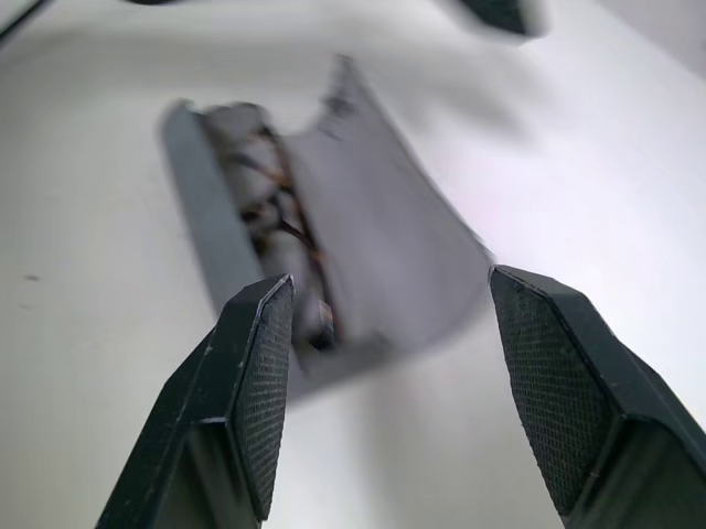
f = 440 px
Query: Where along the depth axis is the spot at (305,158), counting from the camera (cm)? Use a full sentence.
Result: Measured from the camera, the spot at (305,158) is 24.8 cm away.
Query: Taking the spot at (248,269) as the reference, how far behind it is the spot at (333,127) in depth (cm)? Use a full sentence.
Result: The distance from the camera to the spot at (333,127) minus the distance to the spot at (248,269) comes out to 9.4 cm.
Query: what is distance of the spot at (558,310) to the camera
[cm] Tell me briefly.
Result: The spot at (558,310) sits 7.1 cm from the camera.
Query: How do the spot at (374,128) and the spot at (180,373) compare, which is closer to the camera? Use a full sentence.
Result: Between the spot at (374,128) and the spot at (180,373), the one more in the foreground is the spot at (180,373).
